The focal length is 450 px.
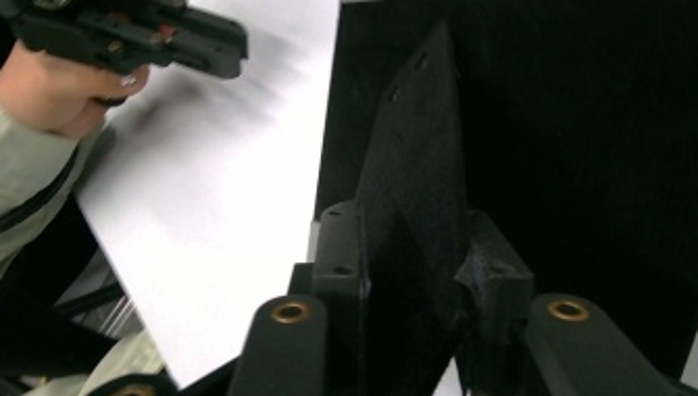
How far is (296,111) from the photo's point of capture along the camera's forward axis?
0.935 ft

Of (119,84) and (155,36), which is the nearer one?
(155,36)

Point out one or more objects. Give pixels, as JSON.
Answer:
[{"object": "thin black sheet", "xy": [417, 165]}]

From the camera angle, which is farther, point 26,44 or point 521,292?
point 26,44

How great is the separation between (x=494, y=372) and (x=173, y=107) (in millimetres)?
352

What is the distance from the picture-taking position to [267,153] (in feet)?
0.939

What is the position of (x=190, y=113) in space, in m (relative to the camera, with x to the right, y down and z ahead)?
(-0.121, -0.065, 0.352)

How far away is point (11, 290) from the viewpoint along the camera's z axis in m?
0.418

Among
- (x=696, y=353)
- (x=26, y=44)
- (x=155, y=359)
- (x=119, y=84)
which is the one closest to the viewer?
(x=696, y=353)

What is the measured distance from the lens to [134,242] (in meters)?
0.330

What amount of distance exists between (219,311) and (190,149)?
13.2 cm

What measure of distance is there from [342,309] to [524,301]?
0.029 meters

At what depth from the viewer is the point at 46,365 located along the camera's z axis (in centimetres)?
44.3

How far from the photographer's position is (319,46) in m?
0.296

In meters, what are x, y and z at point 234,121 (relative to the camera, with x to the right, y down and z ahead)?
(-0.079, -0.053, 0.318)

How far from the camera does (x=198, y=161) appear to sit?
1.059 feet

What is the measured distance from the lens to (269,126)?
0.295 m

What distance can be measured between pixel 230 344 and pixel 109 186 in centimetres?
20.9
